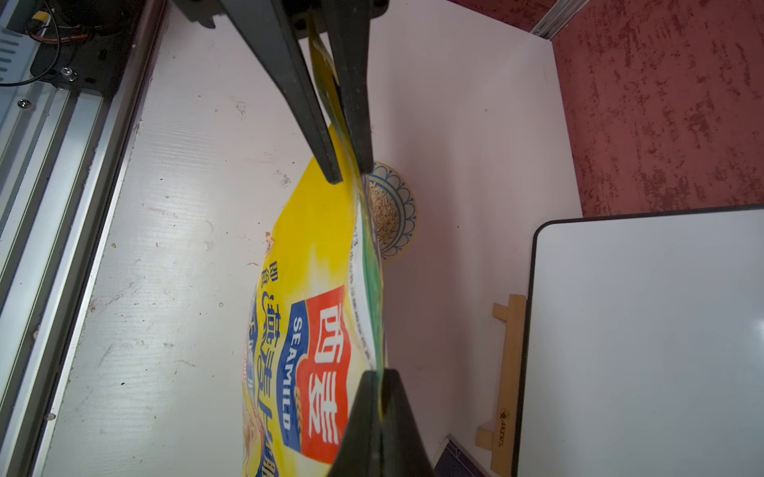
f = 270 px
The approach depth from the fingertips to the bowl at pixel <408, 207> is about 10.1 inches.
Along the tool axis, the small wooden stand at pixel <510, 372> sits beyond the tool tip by 6.3 inches.
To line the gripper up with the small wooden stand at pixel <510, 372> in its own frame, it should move 6.3 inches to the right and 7.9 inches down.
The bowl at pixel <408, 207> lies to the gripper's right.
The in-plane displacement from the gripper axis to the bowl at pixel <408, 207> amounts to 1.5 inches to the right and 1.5 inches down.
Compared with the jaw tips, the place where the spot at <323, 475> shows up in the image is lower.
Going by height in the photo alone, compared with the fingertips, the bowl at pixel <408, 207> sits higher.
